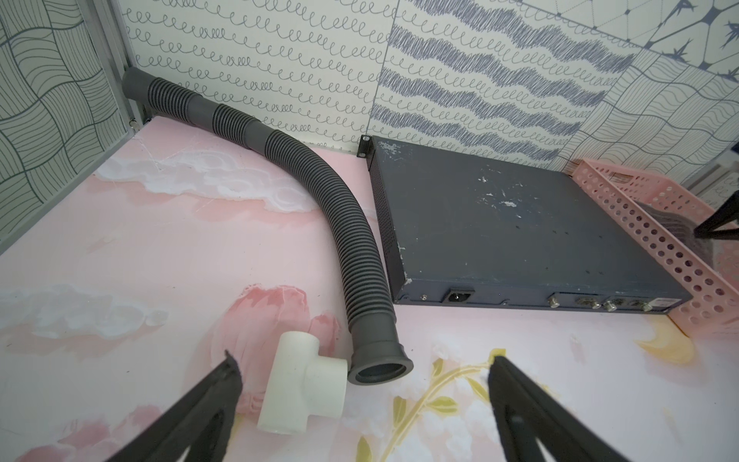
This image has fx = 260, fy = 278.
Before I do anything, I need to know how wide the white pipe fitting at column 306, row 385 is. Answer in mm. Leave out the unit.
59
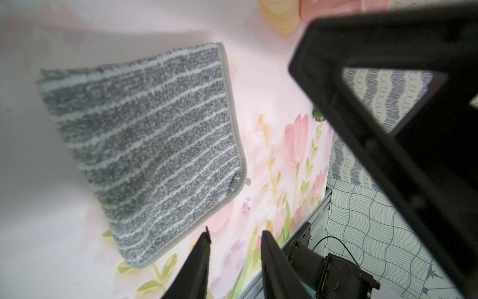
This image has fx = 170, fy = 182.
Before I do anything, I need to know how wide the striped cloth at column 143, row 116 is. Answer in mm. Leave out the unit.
134
